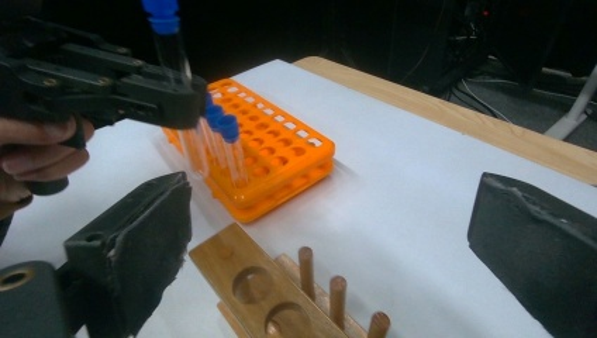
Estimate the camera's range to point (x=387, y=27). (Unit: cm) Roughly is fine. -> 148 cm.
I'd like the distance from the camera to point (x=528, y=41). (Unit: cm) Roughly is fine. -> 143 cm.
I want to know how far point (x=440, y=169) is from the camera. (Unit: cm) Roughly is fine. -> 35 cm.
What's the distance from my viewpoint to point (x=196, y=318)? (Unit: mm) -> 242 mm.
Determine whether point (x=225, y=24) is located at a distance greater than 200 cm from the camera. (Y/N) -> N.
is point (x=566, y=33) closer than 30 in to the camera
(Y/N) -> N.
